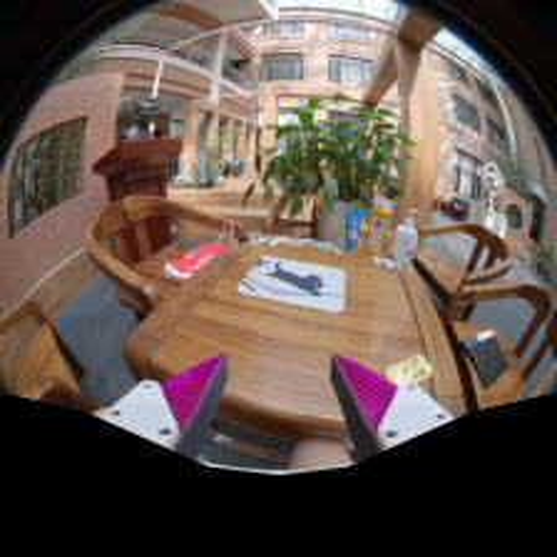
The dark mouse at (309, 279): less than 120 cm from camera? yes
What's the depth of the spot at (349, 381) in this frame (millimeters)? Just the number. 117
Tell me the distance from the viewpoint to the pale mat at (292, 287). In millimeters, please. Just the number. 544
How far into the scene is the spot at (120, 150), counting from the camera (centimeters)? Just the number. 89.5
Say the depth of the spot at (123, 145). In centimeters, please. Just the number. 88.5
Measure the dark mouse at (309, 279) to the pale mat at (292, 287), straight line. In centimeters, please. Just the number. 6.5
